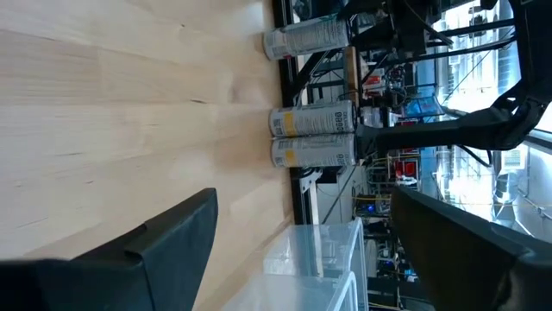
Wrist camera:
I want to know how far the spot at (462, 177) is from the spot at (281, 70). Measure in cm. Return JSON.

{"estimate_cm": 464.7}

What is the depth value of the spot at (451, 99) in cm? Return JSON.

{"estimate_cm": 397.1}

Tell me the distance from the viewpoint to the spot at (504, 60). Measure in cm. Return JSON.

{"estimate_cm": 373.3}

